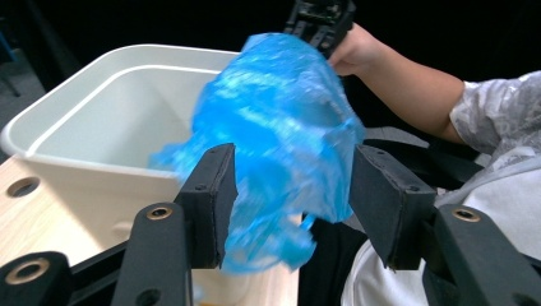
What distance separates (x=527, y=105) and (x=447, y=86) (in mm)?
106

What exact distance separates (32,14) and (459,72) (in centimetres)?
188.8

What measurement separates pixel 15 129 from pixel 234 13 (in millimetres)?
1143

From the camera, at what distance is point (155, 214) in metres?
0.069

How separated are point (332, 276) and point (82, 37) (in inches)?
64.07

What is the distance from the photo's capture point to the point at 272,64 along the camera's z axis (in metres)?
0.181

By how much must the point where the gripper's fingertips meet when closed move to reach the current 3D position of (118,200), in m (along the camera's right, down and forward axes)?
(-0.106, 0.023, 0.061)

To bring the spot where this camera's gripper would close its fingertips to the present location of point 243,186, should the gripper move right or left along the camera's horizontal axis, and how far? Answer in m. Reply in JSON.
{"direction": "left", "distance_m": 0.024}

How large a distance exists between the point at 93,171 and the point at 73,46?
5.603ft

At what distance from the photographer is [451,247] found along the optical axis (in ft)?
0.197

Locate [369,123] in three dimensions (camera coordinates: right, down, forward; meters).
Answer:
(0.530, -0.161, 1.479)

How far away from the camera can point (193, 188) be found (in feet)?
0.246

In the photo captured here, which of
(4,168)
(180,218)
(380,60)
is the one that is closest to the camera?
(180,218)

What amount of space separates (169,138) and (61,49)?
1.564 m

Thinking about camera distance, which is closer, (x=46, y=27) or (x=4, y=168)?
(x=4, y=168)

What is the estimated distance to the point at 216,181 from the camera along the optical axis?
0.079 metres

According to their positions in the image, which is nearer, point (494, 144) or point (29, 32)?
point (494, 144)

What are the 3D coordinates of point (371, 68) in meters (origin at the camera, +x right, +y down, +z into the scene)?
(0.148, -0.124, 0.402)

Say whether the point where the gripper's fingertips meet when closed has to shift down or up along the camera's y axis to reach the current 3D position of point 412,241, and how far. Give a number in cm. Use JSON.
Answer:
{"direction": "down", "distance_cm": 1.7}

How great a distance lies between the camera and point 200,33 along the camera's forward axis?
1.257 m

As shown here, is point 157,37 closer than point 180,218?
No

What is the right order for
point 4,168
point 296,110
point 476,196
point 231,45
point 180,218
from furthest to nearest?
1. point 231,45
2. point 4,168
3. point 476,196
4. point 296,110
5. point 180,218

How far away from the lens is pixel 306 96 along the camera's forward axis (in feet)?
0.535

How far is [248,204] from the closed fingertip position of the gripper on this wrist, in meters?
0.050

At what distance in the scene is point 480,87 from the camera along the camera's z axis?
44.1cm

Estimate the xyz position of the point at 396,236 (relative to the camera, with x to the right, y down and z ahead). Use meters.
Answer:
(0.035, 0.023, 0.077)

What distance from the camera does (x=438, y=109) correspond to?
45.7 cm
